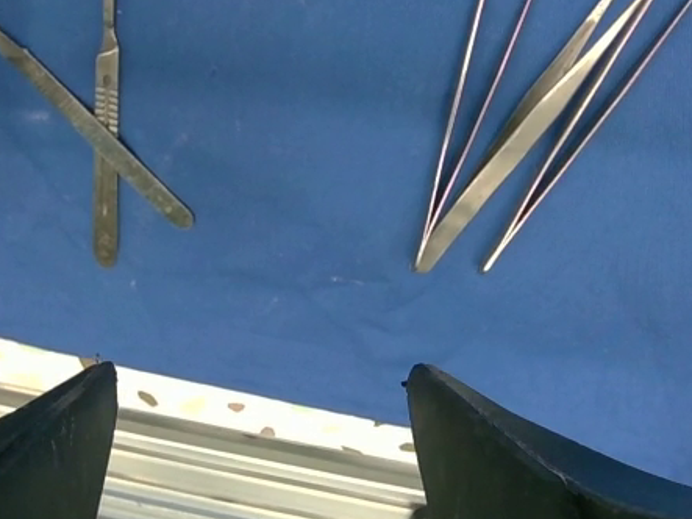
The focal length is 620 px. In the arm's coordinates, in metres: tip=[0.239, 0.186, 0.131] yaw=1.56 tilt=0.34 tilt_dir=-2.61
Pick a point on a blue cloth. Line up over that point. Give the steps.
Blue cloth: at (294, 46)
Where the gripper would land: (316, 194)
Gap right in the image ~ -0.010 m
Gap up in the image ~ 0.055 m
Image right, in the arm's axes = (cos(yaw), sin(yaw)) = (cos(1.56), sin(1.56)) = (0.011, 1.000)
Image up, in the arm's axes = (-sin(yaw), cos(yaw)) = (-1.000, 0.011)
Move = gap right * image right + gap up * image up = -0.010 * (0.011, 1.000) + 0.055 * (-1.000, 0.011) = (-0.055, -0.009) m
Goal = tip + move = (0.239, 0.186) + (-0.055, -0.009) = (0.184, 0.177) m
Length of the move = sqrt((-0.055)**2 + (-0.009)**2) = 0.056 m
Lined up before the move (within 0.02 m)? 0.056 >= 0.02, so no
